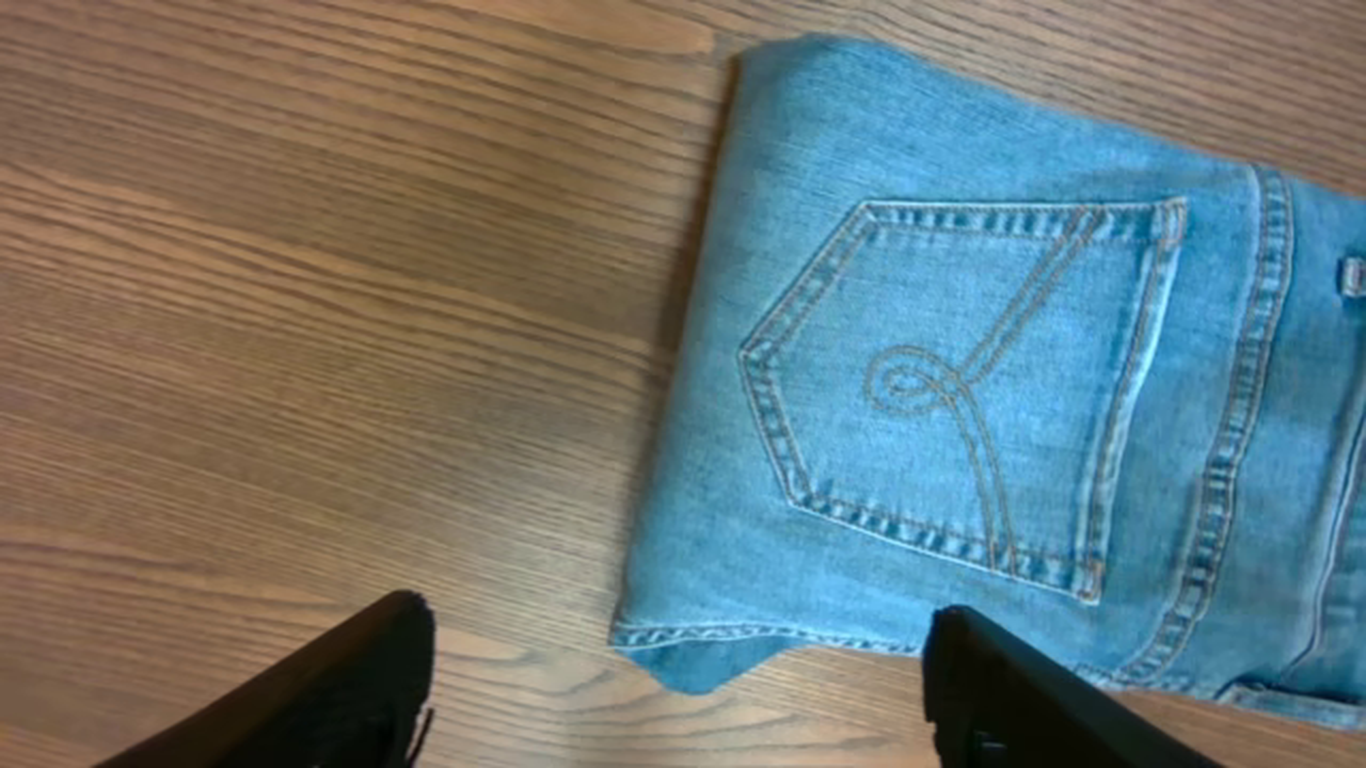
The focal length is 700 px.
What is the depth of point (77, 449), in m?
0.308
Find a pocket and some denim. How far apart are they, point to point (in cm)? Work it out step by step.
Pocket: pixel (946, 355), depth ≈ 23.9 cm
Denim: pixel (1017, 397), depth ≈ 24.4 cm
Gap in the image plane ≈ 3.1 cm
Depth gap = 24.4 - 23.9 = 0.5 cm
Total distance = sqrt(gap in the image plane^2 + depth gap^2) = sqrt(3.1^2 + 0.5^2) = 3.1 cm
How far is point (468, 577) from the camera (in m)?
0.322
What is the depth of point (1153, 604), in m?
0.250
